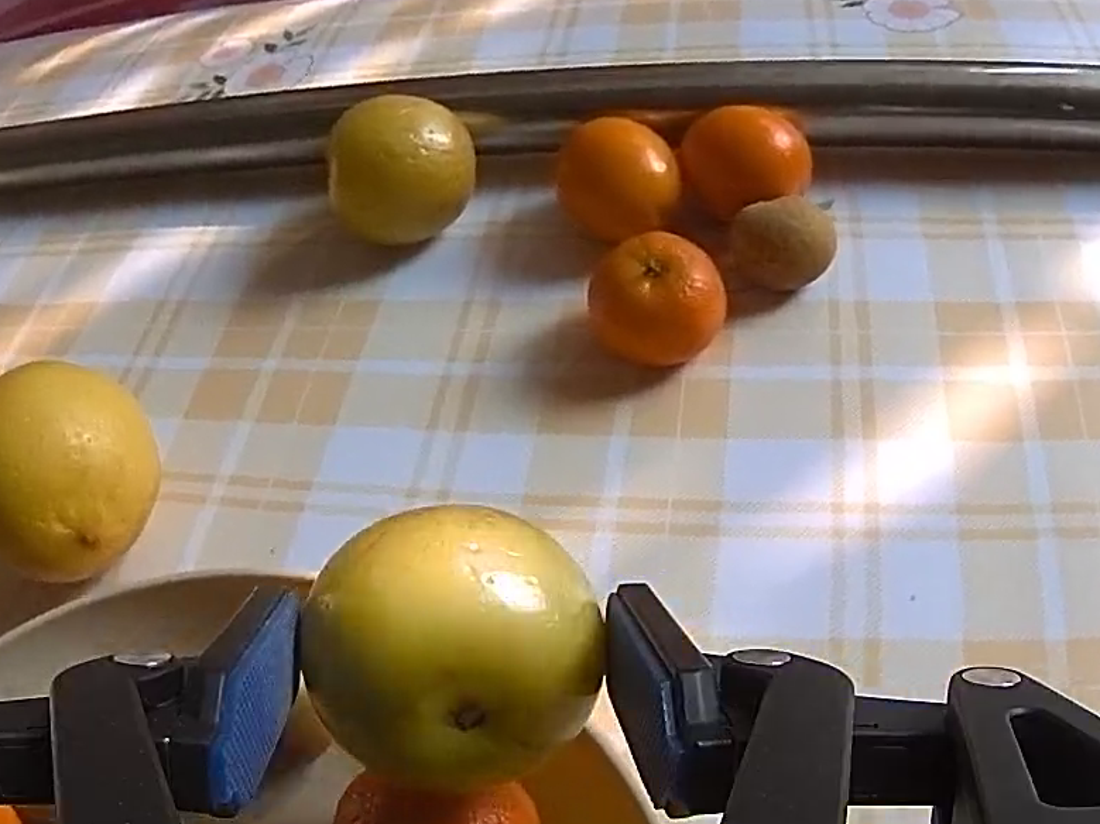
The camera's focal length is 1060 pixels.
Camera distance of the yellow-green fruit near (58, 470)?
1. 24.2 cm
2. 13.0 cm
1
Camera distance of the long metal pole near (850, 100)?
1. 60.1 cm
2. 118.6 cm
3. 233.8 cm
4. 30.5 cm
4
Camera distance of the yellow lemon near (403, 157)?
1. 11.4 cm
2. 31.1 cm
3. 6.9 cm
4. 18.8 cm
2
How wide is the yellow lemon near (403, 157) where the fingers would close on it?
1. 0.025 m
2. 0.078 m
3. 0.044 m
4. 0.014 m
3
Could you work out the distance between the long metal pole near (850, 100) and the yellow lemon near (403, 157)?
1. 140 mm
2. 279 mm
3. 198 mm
1
